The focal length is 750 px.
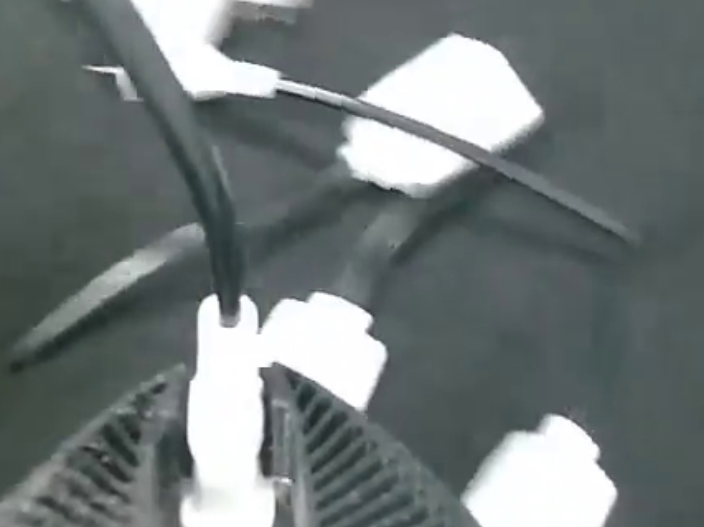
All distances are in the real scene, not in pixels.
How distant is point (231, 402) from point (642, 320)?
0.600 feet

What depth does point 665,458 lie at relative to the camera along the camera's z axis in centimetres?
24.9

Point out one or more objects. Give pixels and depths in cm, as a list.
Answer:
- flat white outlet socket [445,114]: 24.9 cm
- white two-prong plug [225,450]: 11.7 cm

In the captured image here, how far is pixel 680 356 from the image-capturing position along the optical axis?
0.851 feet

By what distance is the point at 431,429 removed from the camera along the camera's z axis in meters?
0.237

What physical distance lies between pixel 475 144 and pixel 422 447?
99 millimetres

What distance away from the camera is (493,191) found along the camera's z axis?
0.865 feet

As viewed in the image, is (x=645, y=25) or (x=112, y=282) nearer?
(x=112, y=282)

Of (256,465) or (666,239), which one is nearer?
(256,465)

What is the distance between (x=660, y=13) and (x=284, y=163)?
0.154 metres

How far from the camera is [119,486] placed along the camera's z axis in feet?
0.311

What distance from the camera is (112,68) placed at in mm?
249

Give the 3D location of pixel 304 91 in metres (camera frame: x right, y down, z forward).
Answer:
(-0.016, -0.057, 0.250)

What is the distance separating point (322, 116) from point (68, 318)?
0.109m

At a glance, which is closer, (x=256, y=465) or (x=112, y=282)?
(x=256, y=465)

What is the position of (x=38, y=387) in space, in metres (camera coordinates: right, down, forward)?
(-0.095, 0.038, 0.218)

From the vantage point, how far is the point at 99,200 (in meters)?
0.237

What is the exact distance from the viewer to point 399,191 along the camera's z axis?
0.844 feet
